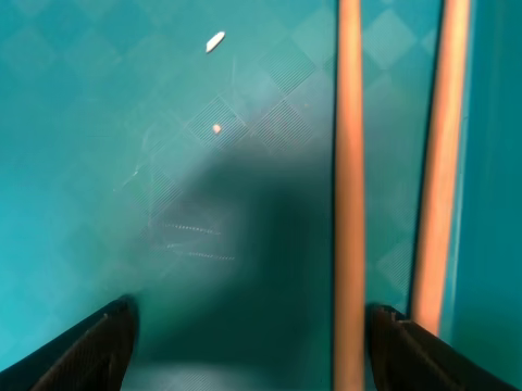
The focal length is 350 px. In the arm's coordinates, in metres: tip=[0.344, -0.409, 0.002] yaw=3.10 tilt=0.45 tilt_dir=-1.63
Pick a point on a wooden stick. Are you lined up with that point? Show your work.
Wooden stick: at (446, 117)
Going straight down, the gripper lands at: (250, 316)
Offset right in the picture ≈ 0.051 m
Offset up in the picture ≈ 0.055 m
Picture right, in the arm's axes = (cos(yaw), sin(yaw)) = (cos(3.10), sin(3.10)) = (-0.999, 0.042)
Picture up, in the arm's axes = (-sin(yaw), cos(yaw)) = (-0.042, -0.999)
Move = offset right × picture right + offset up × picture up = 0.051 × (-0.999, 0.042) + 0.055 × (-0.042, -0.999) = (-0.053, -0.053) m
Target = tip + move = (0.344, -0.409) + (-0.053, -0.053) = (0.291, -0.462) m
Distance to move = √((-0.053)² + (-0.053)²) = 0.075 m
Lined up (within 0.02 m)? 0.075 ≥ 0.02, so no
